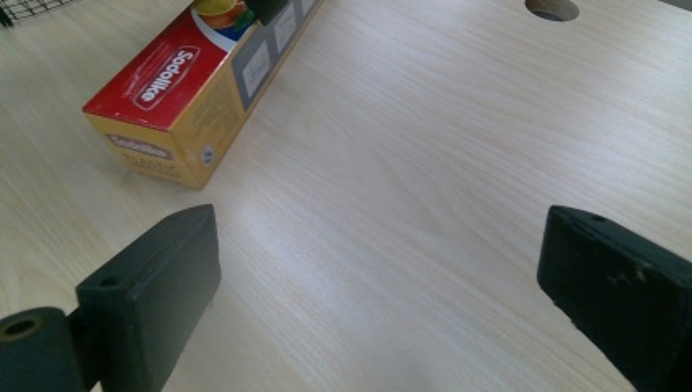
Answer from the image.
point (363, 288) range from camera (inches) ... 6.9
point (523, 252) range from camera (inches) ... 7.4
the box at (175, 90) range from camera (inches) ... 7.0
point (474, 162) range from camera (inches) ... 8.7
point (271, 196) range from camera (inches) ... 8.1
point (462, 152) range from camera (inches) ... 8.9
